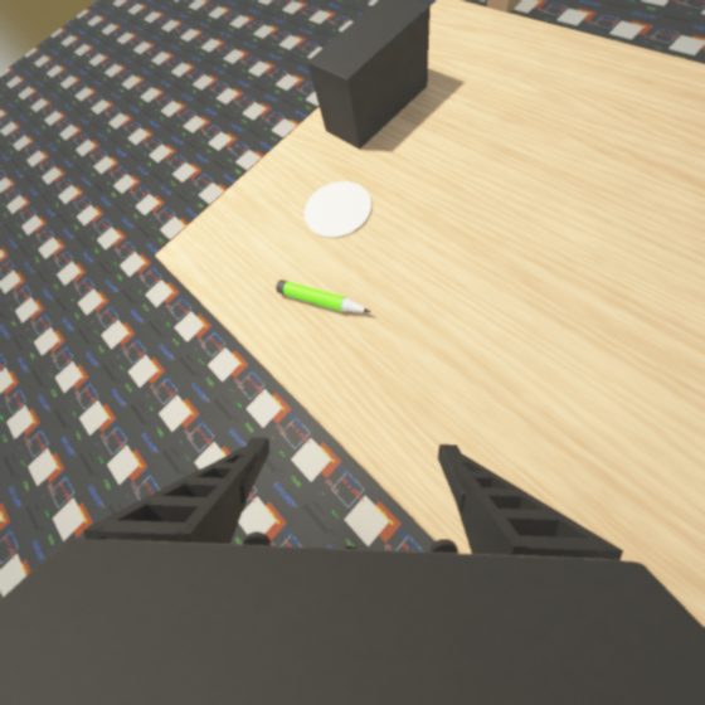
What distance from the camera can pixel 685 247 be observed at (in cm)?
32.4

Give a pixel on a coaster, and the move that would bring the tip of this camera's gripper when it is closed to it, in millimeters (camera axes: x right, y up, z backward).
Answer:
[338,209], offset (-20, 226, -302)

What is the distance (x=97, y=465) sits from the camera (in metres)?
1.381

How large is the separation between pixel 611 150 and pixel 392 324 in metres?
0.341

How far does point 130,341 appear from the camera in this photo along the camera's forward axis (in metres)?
1.571

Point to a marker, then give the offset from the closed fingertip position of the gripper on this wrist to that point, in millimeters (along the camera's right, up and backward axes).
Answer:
(317, 296), offset (-40, 101, -247)

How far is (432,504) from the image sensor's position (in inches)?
11.37

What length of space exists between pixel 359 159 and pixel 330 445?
3.329 feet

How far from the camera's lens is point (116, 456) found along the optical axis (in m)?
1.378

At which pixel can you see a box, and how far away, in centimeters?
(372, 69), 38.4 centimeters

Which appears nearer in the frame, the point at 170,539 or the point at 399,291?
the point at 170,539

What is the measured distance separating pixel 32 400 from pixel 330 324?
78.22 inches

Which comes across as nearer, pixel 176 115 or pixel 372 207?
pixel 372 207

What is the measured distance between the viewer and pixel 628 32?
1.655m

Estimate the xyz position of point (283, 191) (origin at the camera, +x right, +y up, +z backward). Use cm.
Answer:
(-9.9, 23.1, -45.2)

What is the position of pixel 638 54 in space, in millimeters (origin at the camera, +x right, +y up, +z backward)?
(382, 397, -418)

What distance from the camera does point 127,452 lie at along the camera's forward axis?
1374 mm

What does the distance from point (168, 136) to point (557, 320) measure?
104.49 inches

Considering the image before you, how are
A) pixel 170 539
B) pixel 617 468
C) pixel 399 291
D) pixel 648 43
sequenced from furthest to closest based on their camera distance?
pixel 648 43
pixel 399 291
pixel 617 468
pixel 170 539

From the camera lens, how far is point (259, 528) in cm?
117.6
